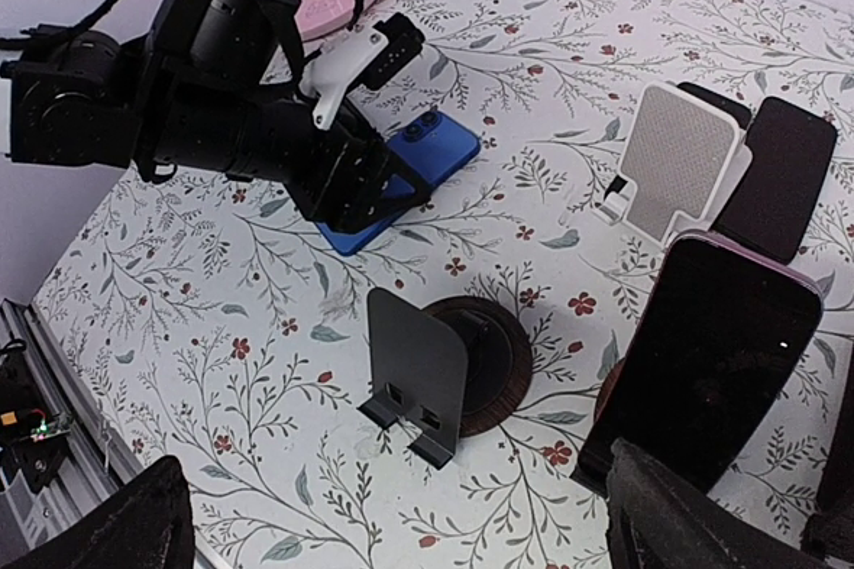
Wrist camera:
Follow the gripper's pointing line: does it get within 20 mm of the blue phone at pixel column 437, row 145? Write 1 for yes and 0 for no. 0
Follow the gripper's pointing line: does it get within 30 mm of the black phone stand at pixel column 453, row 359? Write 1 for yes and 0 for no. 0
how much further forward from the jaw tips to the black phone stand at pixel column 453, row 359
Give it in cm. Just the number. 12.1
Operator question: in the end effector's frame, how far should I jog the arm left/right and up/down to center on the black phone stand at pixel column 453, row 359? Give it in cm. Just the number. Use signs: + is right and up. 2.8, -6.6
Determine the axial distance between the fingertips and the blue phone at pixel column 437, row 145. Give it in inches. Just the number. 13.0
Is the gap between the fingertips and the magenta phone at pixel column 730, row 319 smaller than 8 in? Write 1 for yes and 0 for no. 1
